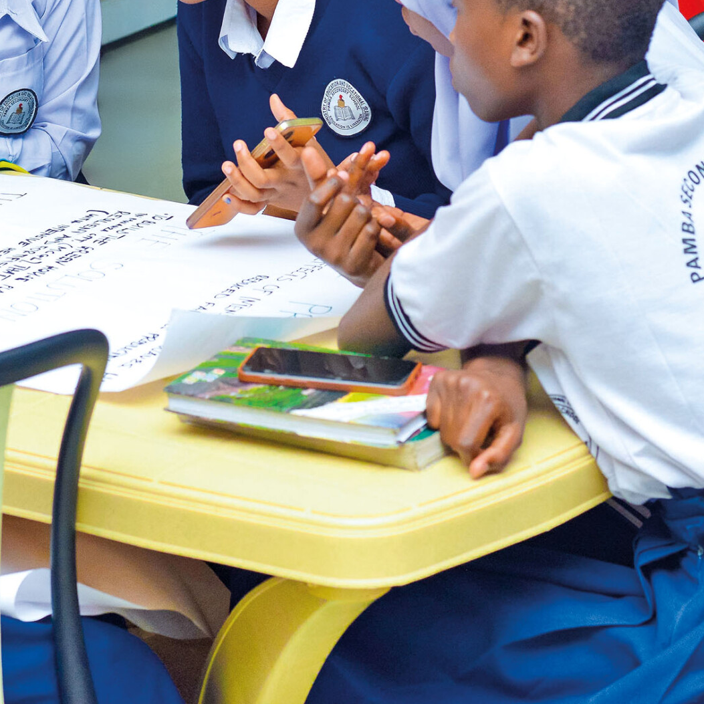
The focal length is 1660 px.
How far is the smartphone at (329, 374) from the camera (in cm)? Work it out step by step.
Edges: (243, 361), (415, 378)
True size across the line of sight ≈ 12.8 cm
Apparent size = √((415 − 243)² + (378 − 361)²) = 173 px
Depth = focal length × true size ÷ apparent size = 1660 × 12.8 ÷ 173 = 122.8 cm
